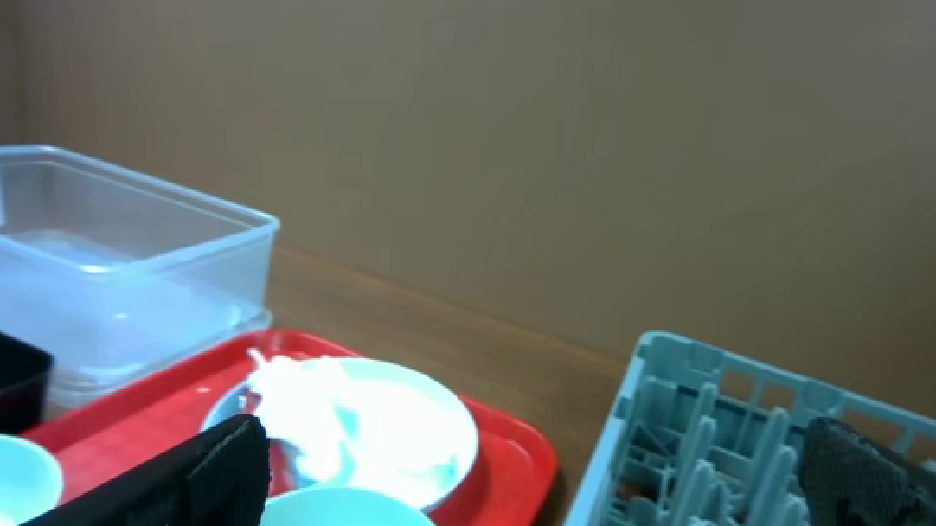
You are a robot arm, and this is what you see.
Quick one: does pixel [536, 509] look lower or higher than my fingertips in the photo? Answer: lower
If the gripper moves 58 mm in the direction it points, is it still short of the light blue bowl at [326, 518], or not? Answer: yes
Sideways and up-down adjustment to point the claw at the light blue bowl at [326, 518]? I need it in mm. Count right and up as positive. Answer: (-115, -195)
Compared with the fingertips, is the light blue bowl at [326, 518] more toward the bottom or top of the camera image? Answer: bottom
